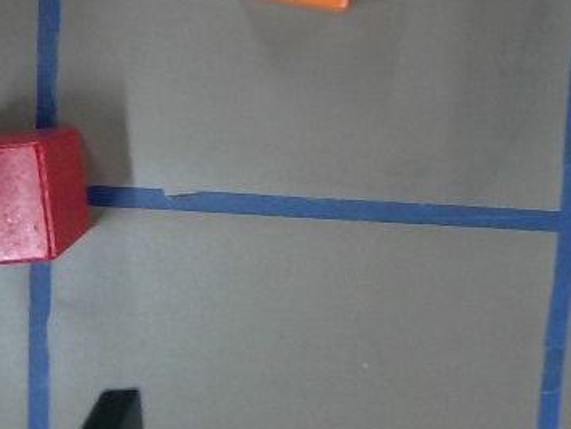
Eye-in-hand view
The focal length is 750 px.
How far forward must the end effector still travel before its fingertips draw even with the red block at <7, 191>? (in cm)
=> It's 14 cm.
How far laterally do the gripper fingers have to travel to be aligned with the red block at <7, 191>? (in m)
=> Just about 0.13 m to the left.
